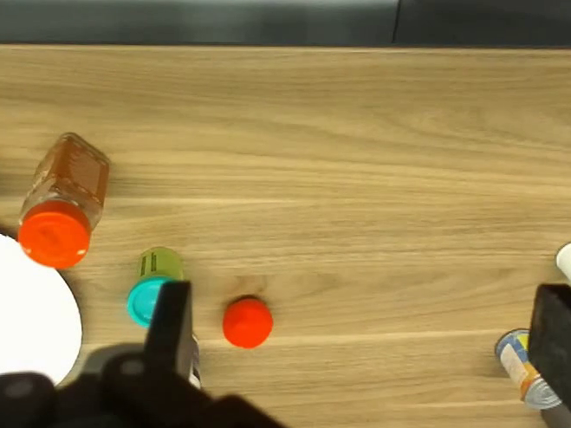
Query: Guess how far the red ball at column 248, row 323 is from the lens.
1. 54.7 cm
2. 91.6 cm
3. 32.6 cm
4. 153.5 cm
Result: 1. 54.7 cm
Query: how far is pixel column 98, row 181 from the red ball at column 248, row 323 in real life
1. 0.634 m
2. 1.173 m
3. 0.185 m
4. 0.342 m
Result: 3. 0.185 m
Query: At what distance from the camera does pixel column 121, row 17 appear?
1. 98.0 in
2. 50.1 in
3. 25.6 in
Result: 2. 50.1 in
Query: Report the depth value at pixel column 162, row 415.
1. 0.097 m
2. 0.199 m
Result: 1. 0.097 m
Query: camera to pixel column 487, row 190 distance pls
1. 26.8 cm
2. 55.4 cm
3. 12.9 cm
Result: 2. 55.4 cm
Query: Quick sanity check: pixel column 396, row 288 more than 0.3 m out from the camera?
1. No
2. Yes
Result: 2. Yes
